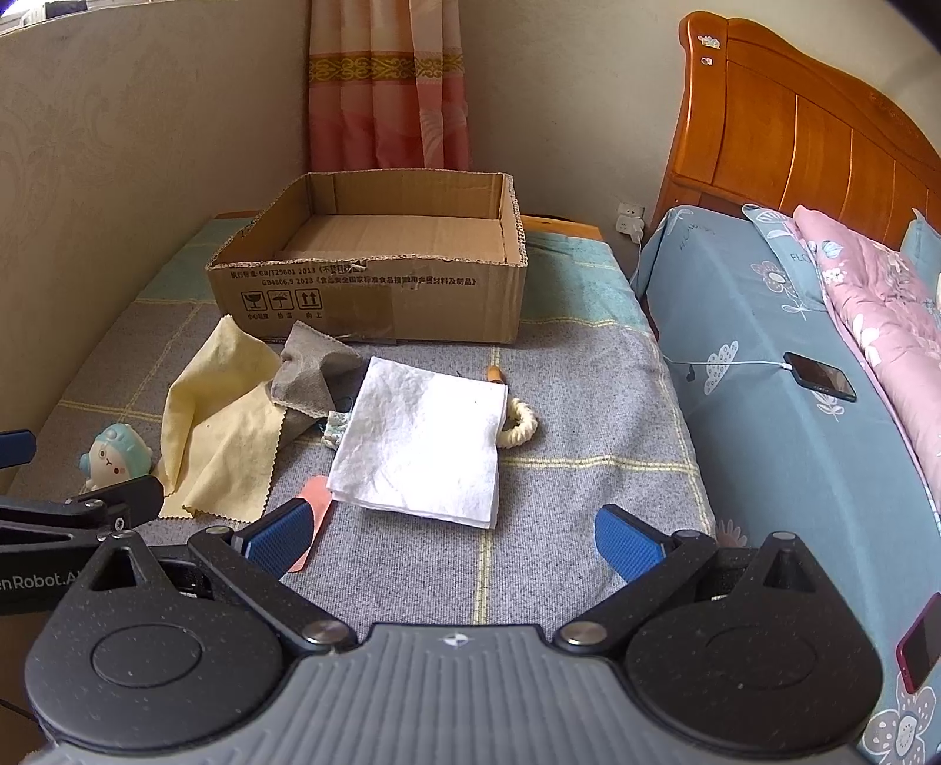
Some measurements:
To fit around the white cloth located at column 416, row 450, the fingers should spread 9.0 cm.
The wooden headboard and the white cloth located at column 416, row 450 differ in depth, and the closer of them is the white cloth.
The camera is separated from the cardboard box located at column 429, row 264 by 30.0 cm.
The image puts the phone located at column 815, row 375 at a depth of 54.0 cm.
